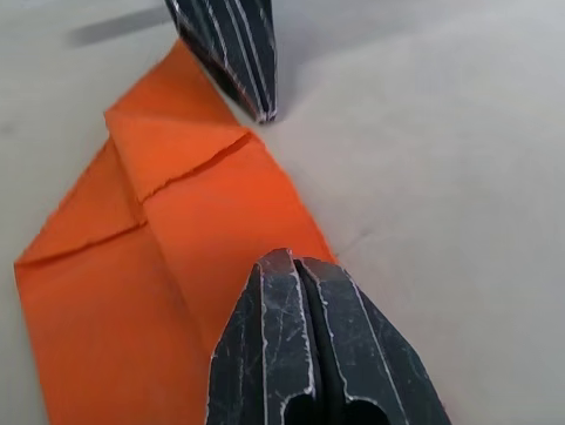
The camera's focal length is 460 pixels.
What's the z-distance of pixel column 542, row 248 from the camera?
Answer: 113 mm
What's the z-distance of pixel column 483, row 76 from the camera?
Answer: 150 mm
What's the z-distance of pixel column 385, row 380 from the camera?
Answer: 61 mm
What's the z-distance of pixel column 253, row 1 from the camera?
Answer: 141 mm
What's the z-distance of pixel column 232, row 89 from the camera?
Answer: 149 mm
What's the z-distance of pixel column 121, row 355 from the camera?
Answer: 99 mm
